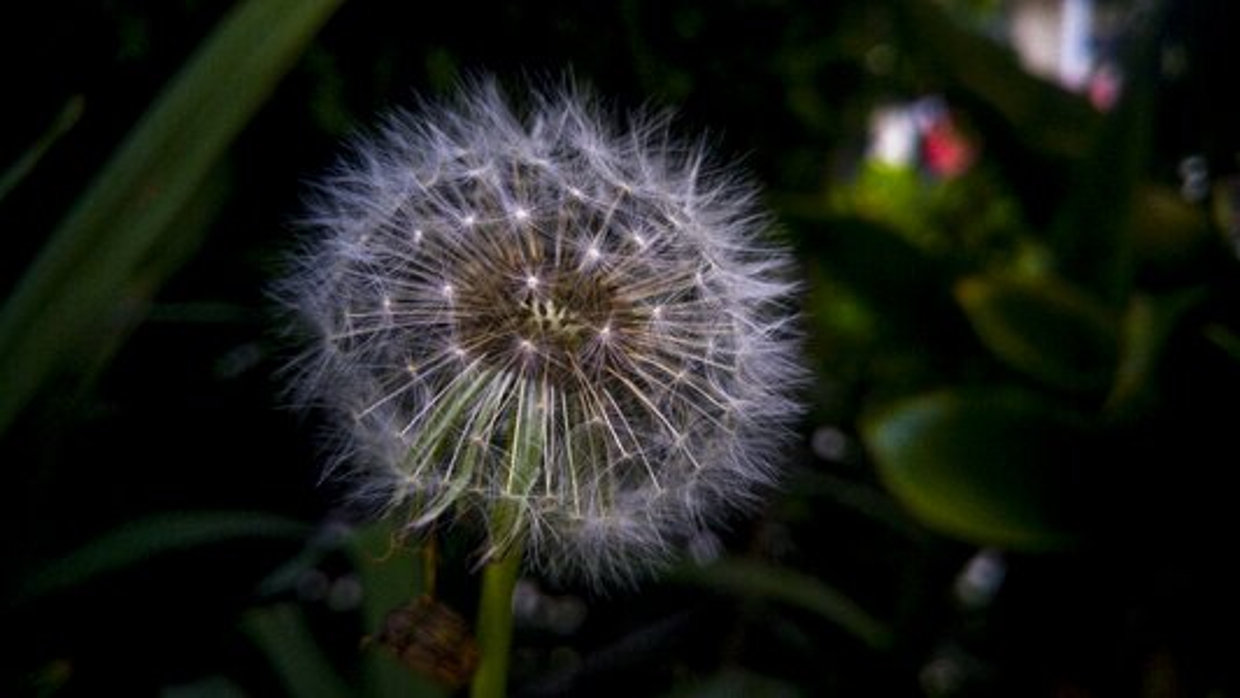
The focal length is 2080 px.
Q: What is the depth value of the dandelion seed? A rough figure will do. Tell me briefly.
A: Relative to the camera, the dandelion seed sits at a depth of 173 mm.
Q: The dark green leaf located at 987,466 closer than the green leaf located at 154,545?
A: No
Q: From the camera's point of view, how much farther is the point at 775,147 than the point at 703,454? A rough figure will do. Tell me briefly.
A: The point at 775,147 sits deeper in the scene than the point at 703,454, by 110 mm.
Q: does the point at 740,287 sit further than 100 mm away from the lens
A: Yes
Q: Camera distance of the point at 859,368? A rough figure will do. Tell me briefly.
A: Along the camera's viewing axis, the point at 859,368 is 350 mm out.
